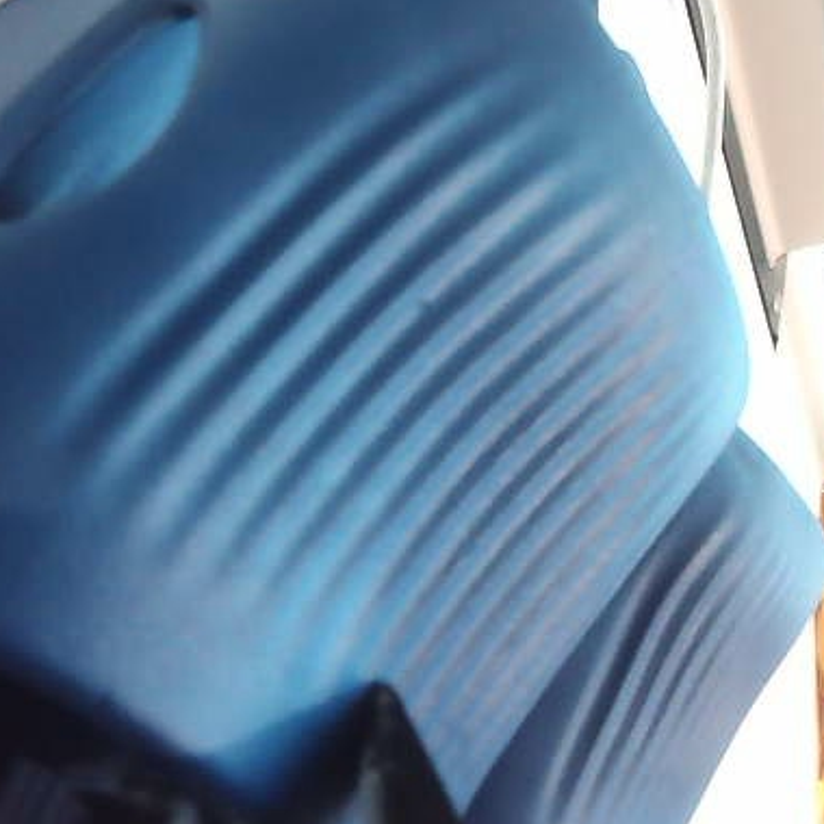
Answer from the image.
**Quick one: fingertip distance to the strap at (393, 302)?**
4.2 centimeters.

